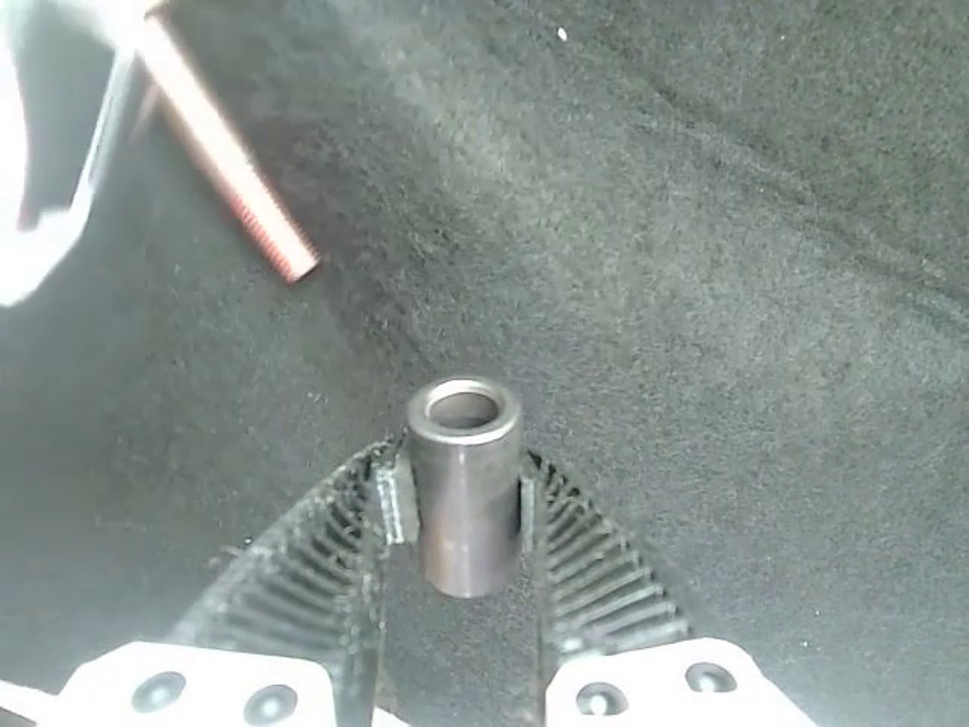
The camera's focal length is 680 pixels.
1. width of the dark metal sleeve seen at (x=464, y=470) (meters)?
0.018 meters
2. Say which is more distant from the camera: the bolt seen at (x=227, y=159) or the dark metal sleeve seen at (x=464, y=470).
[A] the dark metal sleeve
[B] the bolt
[B]
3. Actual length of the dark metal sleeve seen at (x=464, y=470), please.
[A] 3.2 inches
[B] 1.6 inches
[B]
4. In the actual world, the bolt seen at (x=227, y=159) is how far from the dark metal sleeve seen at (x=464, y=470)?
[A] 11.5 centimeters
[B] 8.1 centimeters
[A]
